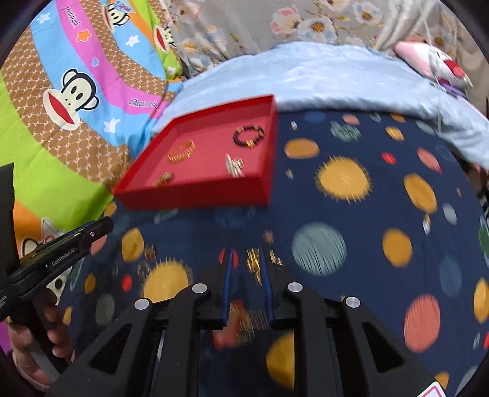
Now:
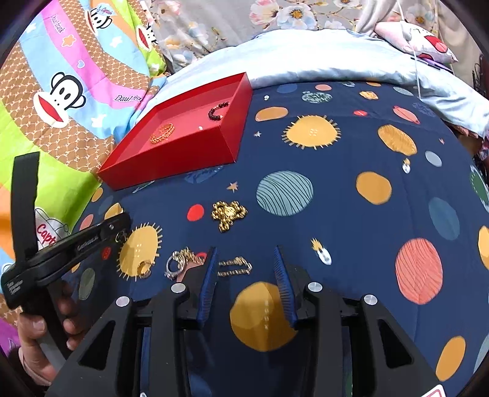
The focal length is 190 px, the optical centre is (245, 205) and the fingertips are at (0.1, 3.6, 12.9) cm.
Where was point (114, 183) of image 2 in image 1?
[131, 205]
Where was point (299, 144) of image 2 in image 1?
[333, 195]
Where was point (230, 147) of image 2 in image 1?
[266, 192]
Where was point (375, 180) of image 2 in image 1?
[398, 240]
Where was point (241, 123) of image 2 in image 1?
[272, 160]
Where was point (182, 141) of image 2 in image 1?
[215, 183]
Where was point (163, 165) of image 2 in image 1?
[190, 198]
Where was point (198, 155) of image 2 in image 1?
[231, 197]
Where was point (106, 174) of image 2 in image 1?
[123, 196]
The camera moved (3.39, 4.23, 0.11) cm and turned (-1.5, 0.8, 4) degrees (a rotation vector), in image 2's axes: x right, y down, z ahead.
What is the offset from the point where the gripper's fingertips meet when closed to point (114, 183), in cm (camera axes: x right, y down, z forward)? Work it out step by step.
In image 1: (131, 205)
Lens distortion: too large to triangulate
Estimated depth ≈ 26.0 cm
Right of the camera ≈ -21.9 cm
Down from the camera ≈ -3.7 cm
Offset = (right, down, depth) - fingertips = (-21.9, -3.7, 26.0) - (0.1, 3.6, 12.9) = (-22.0, -7.3, 13.1) cm
Between the fingers? no
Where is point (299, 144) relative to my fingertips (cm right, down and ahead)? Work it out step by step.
In image 1: (333, 195)
Lens distortion: small
With the camera's turn undone = (333, 195) rotated by (1.5, -0.8, -4) degrees = (329, 184)
Disparity in y = 184 - 144 = 40 px
Pixels from centre = 184 - 205 = -21 px
Depth = (focal length × move down - pixels from centre × move ahead) / disparity = (190 × 4.23 - (-21) × 0.11) / 40 = (803.7 - (-2.31)) / 40 = 806.01 / 40 = 20.2 cm
Right of the camera ≈ 6.1 cm
Down from the camera ≈ -6.9 cm
Offset = (right, down, depth) - fingertips = (6.1, -6.9, 20.2) - (0.1, 3.6, 12.9) = (6.0, -10.5, 7.3) cm
Between the fingers? no
